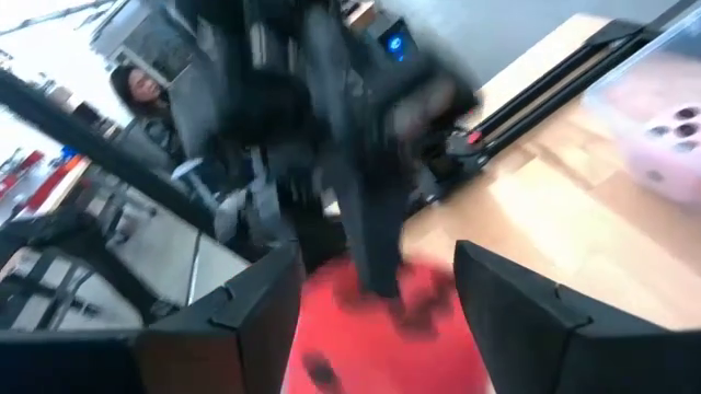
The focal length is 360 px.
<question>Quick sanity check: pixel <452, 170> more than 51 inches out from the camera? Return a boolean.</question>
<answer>false</answer>
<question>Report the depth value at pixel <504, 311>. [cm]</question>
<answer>7.8</answer>
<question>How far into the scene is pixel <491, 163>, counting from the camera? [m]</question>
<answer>0.613</answer>
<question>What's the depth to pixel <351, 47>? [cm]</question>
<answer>19.2</answer>
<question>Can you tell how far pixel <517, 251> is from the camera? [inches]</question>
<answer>19.3</answer>
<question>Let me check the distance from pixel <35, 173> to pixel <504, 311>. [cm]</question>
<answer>543.9</answer>
